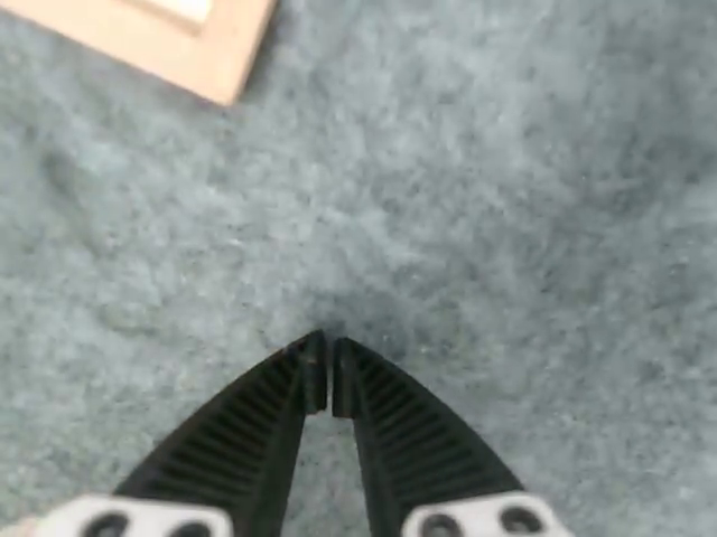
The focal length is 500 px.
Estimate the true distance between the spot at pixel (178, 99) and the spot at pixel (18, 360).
7.1 cm

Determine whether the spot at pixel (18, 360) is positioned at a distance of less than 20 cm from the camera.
yes

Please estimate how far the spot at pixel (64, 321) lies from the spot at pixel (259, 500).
6.6 cm

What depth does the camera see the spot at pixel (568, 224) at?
11.6 cm

